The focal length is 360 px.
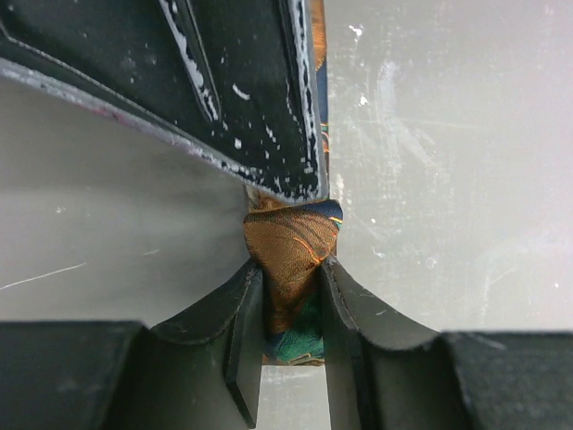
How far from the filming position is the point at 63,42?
6.8 centimetres

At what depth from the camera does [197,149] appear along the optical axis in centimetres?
8.5

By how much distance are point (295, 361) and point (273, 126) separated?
89 millimetres

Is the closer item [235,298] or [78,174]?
[235,298]

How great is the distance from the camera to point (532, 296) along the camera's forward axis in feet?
0.613

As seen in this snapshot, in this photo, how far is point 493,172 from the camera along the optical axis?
17.3 centimetres

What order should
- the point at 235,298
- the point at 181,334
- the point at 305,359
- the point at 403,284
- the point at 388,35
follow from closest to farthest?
the point at 181,334
the point at 235,298
the point at 305,359
the point at 388,35
the point at 403,284

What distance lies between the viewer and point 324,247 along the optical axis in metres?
0.121

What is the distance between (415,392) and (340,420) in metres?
0.052

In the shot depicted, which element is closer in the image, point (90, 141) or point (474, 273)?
point (90, 141)

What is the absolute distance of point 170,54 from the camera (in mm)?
73

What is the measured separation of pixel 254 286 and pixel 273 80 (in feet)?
0.191

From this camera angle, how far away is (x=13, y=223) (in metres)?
0.152

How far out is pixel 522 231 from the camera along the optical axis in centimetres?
18.0

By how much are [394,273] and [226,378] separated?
12.5 cm

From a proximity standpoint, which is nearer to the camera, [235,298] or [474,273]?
[235,298]

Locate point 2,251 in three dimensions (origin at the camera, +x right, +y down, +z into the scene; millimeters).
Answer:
(-121, 16, 154)

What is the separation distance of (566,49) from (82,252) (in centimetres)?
24.0

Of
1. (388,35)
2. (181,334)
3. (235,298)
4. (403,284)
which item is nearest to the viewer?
(181,334)

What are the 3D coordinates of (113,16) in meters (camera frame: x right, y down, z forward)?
(-0.033, -0.038, 0.068)

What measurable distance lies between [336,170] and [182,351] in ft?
0.429

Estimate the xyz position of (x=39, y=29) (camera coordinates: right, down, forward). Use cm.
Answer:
(-4.5, -3.4, 6.6)

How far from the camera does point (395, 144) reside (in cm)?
16.5
